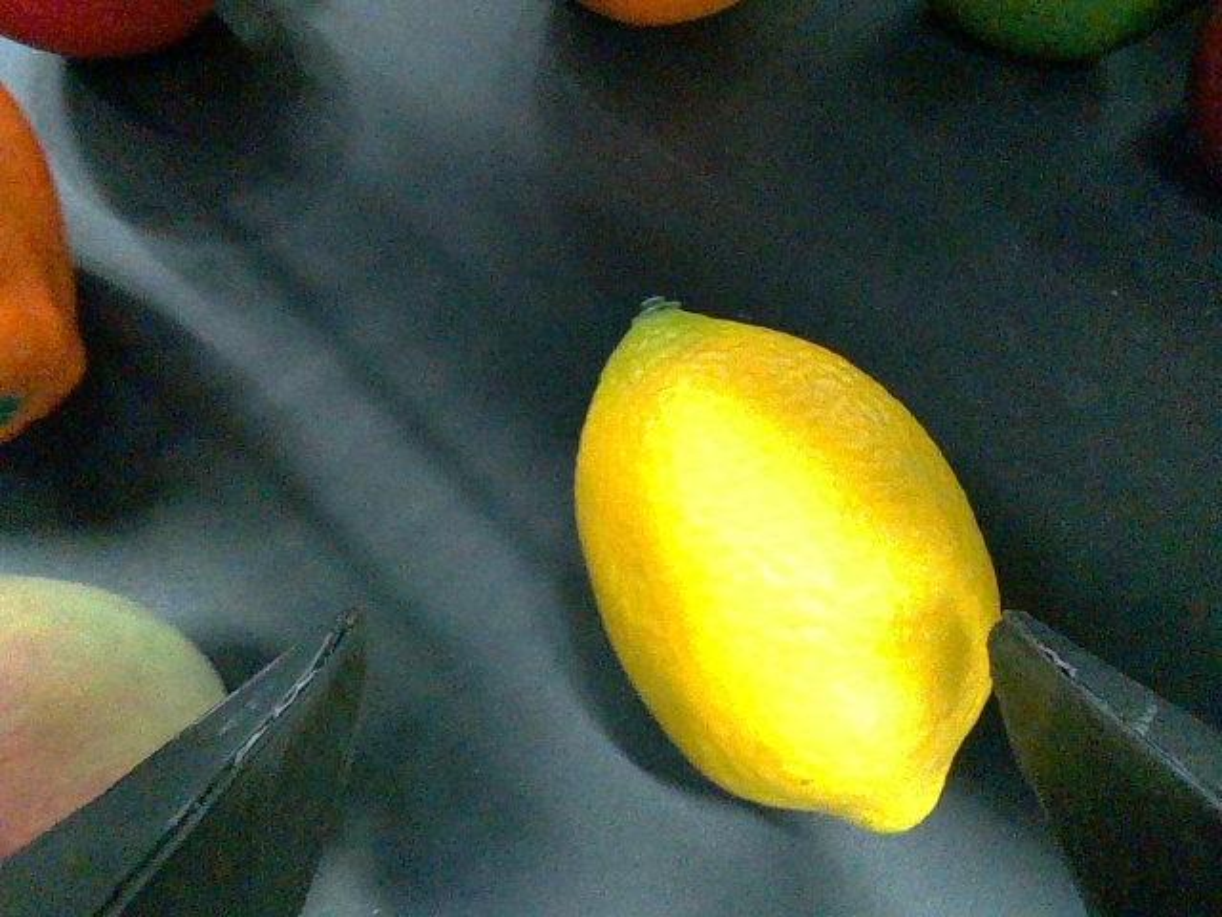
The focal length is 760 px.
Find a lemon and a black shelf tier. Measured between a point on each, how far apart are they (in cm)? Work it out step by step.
Lemon: pixel (783, 562), depth ≈ 10.5 cm
Black shelf tier: pixel (384, 383), depth ≈ 18.4 cm
Difference in the image plane ≈ 8.6 cm
Depth difference = 18.4 - 10.5 = 7.9 cm
Distance = sqrt(difference in the image plane^2 + depth difference^2) = sqrt(8.6^2 + 7.9^2) = 11.7 cm
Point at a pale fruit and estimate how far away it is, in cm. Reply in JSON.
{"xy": [77, 709], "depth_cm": 10.4}
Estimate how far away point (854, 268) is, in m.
0.201
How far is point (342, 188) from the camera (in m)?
0.204
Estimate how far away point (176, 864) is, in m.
0.063
